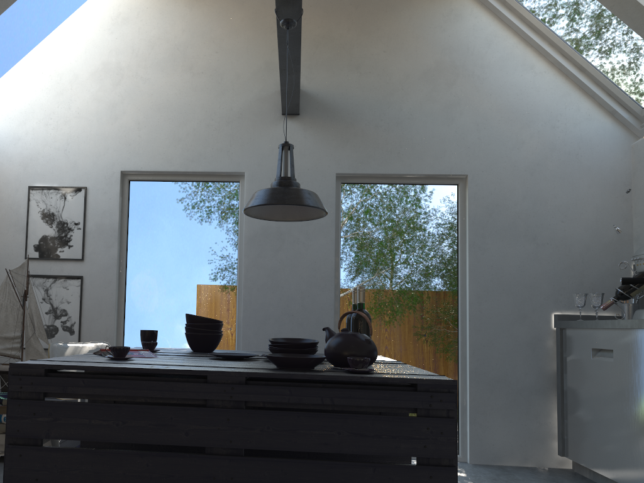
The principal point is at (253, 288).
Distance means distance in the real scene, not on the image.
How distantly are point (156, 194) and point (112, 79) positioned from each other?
0.97 m

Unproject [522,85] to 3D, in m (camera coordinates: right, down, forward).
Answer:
(2.03, -1.53, 4.14)

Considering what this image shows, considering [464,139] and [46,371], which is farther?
[464,139]

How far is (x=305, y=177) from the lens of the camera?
4.21 metres

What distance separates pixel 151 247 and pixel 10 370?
99.8 inches

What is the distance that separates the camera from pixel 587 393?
141 inches

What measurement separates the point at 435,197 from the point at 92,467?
332cm

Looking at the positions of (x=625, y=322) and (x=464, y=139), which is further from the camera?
(x=464, y=139)

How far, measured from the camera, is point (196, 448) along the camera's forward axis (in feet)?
8.12

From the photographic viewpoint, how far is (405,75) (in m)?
4.20

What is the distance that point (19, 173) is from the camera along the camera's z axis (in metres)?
4.38

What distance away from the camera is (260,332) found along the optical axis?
415 cm

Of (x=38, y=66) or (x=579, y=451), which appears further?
(x=38, y=66)

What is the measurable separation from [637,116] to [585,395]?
6.83 ft

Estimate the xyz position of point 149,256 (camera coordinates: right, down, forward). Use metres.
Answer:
(-0.82, -0.25, 4.35)

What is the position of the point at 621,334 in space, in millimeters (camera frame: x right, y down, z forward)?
(2142, 268, 3215)

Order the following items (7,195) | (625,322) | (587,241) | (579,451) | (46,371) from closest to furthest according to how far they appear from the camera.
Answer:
(46,371), (625,322), (579,451), (587,241), (7,195)

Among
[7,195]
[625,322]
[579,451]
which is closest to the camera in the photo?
[625,322]

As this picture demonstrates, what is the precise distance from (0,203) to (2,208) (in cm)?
4

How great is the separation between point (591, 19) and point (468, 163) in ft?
3.84

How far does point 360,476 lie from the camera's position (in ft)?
5.81

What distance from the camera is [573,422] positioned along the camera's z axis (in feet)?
12.3

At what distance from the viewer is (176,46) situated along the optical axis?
171 inches
